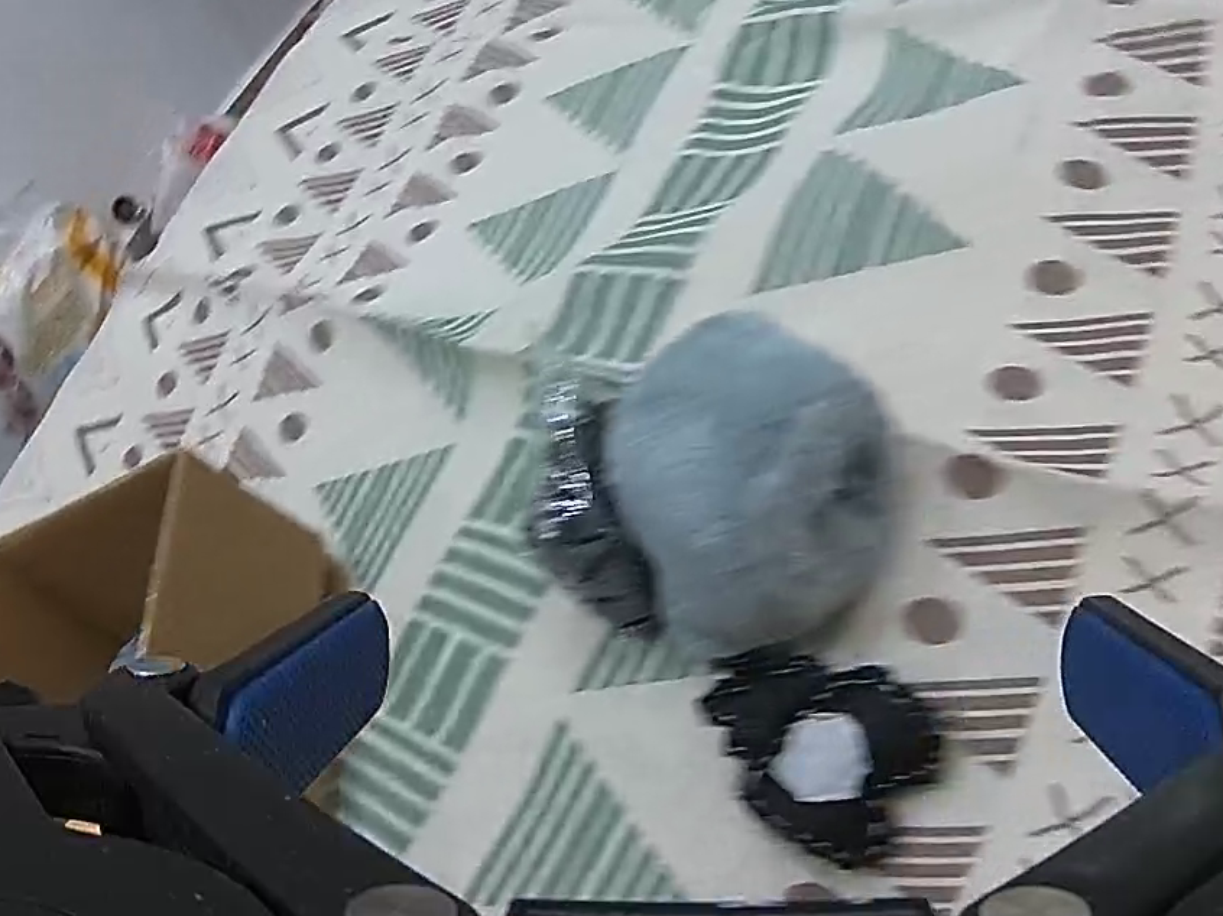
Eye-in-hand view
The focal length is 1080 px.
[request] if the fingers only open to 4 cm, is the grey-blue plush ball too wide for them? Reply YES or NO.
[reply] YES
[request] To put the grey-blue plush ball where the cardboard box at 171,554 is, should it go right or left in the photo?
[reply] left
